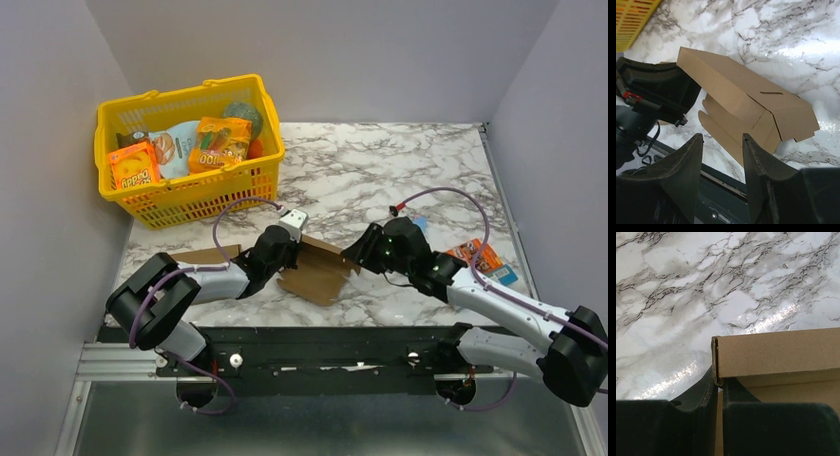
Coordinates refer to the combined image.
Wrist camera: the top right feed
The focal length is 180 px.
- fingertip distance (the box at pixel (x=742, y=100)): 3.6 cm
